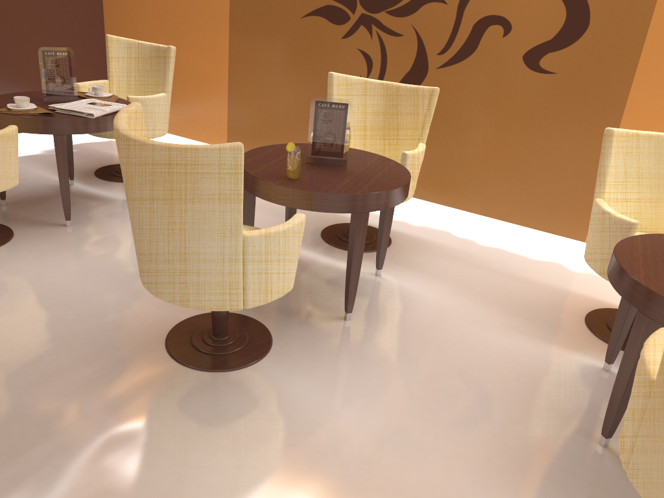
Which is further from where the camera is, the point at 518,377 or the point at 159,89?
the point at 159,89

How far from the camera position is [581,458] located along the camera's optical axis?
2.14m

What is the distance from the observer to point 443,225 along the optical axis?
166 inches

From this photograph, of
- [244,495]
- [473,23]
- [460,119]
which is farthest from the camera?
[460,119]

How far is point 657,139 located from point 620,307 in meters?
1.00

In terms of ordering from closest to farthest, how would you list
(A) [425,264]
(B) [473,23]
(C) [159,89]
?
(A) [425,264] → (B) [473,23] → (C) [159,89]

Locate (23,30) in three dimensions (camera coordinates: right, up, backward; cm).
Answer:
(-259, 184, -483)

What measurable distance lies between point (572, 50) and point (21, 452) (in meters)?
3.57

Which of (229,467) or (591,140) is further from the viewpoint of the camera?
(591,140)

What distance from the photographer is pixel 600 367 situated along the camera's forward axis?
2.70 meters

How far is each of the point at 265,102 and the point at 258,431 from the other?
335 cm

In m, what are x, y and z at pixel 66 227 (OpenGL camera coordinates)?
(-1.65, 0.13, -3.58)

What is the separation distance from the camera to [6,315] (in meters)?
2.64

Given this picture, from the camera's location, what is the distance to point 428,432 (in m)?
2.19

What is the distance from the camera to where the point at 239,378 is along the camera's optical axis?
2382 mm

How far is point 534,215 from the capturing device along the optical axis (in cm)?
401

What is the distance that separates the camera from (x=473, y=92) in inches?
156

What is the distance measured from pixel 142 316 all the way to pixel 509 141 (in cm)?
265

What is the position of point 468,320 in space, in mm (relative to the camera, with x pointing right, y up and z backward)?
(710, -373, -2990)

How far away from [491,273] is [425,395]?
4.51 feet

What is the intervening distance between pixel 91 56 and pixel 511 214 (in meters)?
4.14

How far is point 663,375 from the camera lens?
4.59ft

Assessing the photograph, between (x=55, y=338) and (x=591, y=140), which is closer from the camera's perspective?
(x=55, y=338)
